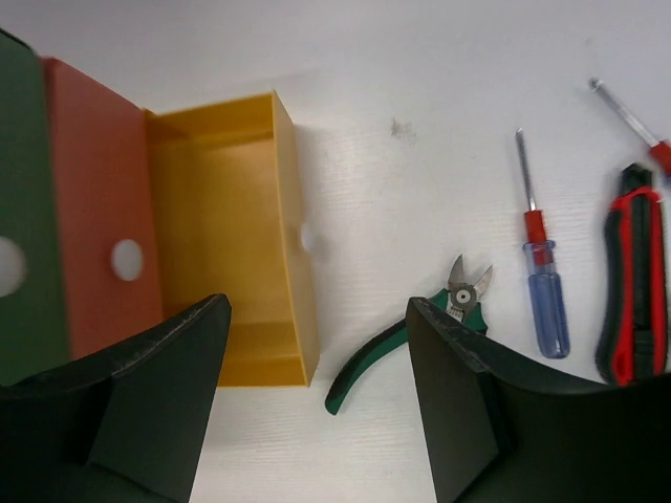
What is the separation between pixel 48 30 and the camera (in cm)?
33.7

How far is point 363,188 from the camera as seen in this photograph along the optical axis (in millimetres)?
305

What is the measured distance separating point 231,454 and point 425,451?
0.15 metres

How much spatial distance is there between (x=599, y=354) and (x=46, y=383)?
317 mm

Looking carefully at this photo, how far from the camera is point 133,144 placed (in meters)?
0.23

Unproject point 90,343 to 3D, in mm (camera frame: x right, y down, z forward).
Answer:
(-110, 39, 186)

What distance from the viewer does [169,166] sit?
1.044 feet

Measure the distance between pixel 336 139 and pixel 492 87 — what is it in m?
0.12

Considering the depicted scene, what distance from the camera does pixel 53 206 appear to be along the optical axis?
0.17m

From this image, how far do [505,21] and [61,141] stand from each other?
0.954 feet

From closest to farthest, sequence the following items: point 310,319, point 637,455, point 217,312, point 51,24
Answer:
point 637,455 < point 217,312 < point 310,319 < point 51,24

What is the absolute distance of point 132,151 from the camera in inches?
9.15

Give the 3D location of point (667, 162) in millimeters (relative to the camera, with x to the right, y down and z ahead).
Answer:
(220, -62, 264)

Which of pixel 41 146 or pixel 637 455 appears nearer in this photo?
pixel 637 455

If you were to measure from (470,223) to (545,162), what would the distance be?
0.07m

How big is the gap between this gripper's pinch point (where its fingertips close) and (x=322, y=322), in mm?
165

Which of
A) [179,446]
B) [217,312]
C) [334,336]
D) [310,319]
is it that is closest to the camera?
[179,446]

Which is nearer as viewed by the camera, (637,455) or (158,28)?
(637,455)

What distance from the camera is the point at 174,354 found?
10.0 cm

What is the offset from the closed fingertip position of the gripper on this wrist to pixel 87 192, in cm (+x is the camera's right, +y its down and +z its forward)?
(-10.9, -4.8, 4.2)

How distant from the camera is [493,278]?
0.963 feet

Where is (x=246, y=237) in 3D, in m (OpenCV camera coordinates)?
(-0.064, -0.016, 0.314)

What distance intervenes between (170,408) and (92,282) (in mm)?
121

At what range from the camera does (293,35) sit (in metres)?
0.31

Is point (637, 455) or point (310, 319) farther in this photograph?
point (310, 319)

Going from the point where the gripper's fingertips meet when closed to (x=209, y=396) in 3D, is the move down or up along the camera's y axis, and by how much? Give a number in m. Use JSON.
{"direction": "down", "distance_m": 0.026}

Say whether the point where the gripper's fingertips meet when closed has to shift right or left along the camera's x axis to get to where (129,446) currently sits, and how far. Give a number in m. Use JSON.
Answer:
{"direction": "left", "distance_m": 0.034}
